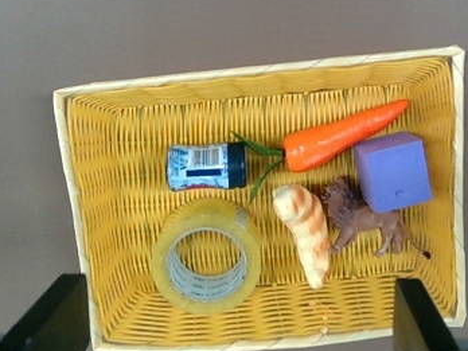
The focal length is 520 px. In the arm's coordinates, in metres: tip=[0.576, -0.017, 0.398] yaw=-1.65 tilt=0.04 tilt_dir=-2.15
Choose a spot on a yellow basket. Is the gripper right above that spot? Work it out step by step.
Yellow basket: pixel (249, 75)
Spot straight below the gripper: (254, 107)
Error right in the picture ≈ -0.003 m
Error up in the picture ≈ 0.039 m
Picture right, in the arm's axes = (cos(yaw), sin(yaw)) = (cos(-1.65), sin(-1.65)) = (-0.079, -0.997)
Picture up, in the arm's axes = (-sin(yaw), cos(yaw)) = (0.997, -0.079)
Move = error right * picture right + error up * picture up = -0.003 * (-0.079, -0.997) + 0.039 * (0.997, -0.079) = (0.039, 0.000) m
New position = tip + move = (0.576, -0.017) + (0.039, 0.000) = (0.615, -0.017) m
Length of the move = sqrt(0.039^2 + 0.000^2) = 0.039 m
Lined up (within 0.02 m)? 0.039 >= 0.02, so no
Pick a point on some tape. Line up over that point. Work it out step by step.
Tape: pixel (206, 266)
Spot straight below the gripper: (254, 107)
Error right in the picture ≈ -0.056 m
Error up in the picture ≈ -0.181 m
Picture right, in the arm's axes = (cos(yaw), sin(yaw)) = (cos(-1.65), sin(-1.65)) = (-0.079, -0.997)
Picture up, in the arm's axes = (-sin(yaw), cos(yaw)) = (0.997, -0.079)
Move = error right * picture right + error up * picture up = -0.056 * (-0.079, -0.997) + (-0.181) * (0.997, -0.079) = (-0.176, 0.070) m
New position = tip + move = (0.576, -0.017) + (-0.176, 0.070) = (0.400, 0.053) m
Length of the move = sqrt((-0.176)^2 + 0.070^2) = 0.189 m
Lined up before moving (within 0.02 m)? 0.189 >= 0.02, so no
